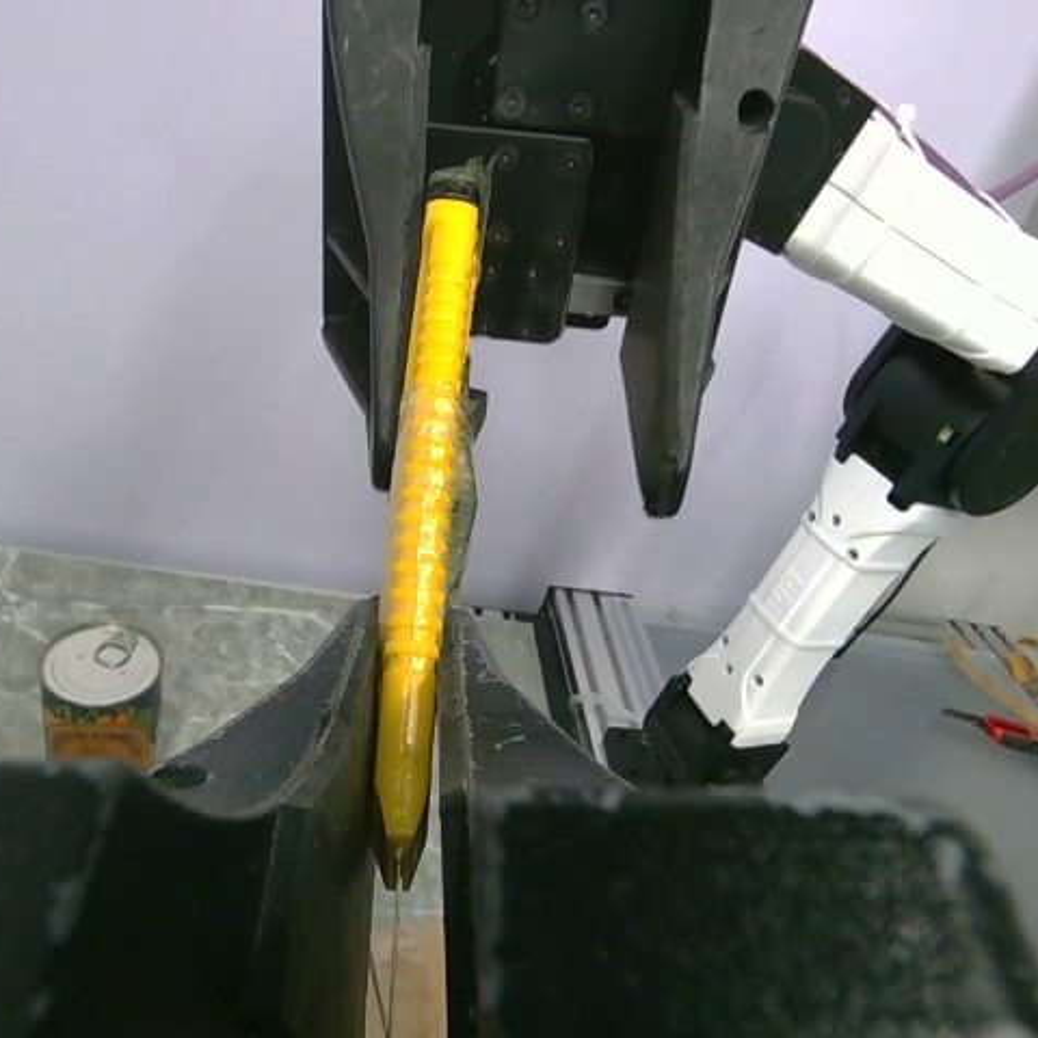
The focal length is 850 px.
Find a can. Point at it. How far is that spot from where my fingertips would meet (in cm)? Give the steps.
Where the fingertips would meet: pixel (415, 625), depth ≈ 14.9 cm
Can: pixel (102, 669), depth ≈ 53.4 cm
Forward = object depth − fingertip depth = 53.4 − 14.9 = 38.5 cm
Right of the fingertips ≈ -21.4 cm
Down from the fingertips ≈ 7.4 cm
Straight-line distance = √(forward² + right² + down²) = √(38.5² + (-21.4)² + 7.4²) = 44.7 cm
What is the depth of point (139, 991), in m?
0.03
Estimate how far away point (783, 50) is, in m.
0.16
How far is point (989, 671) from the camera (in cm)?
93.7
